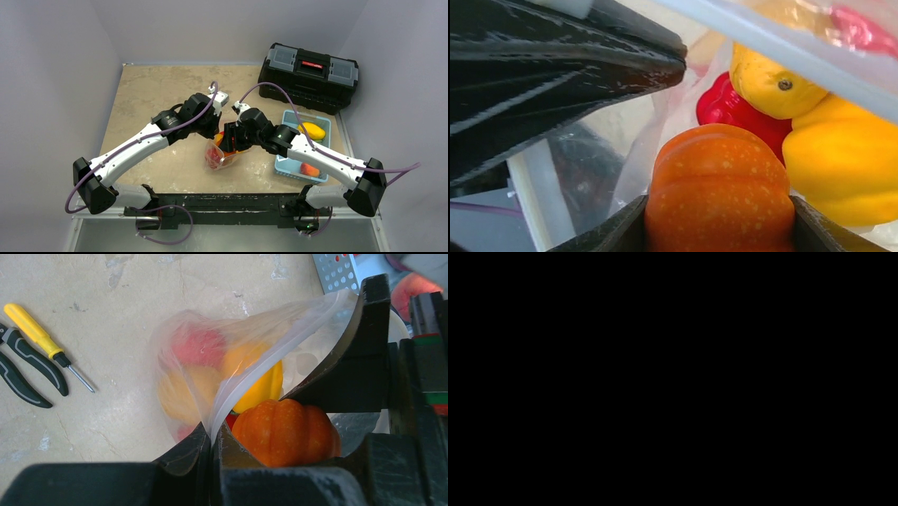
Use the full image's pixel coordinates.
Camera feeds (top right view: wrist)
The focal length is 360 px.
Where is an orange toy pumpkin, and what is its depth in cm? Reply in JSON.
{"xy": [720, 218], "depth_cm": 10.5}
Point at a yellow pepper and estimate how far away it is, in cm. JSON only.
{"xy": [862, 169], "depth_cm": 17.7}
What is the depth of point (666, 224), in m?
0.11
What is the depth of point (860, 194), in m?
0.18
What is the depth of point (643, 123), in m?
0.39
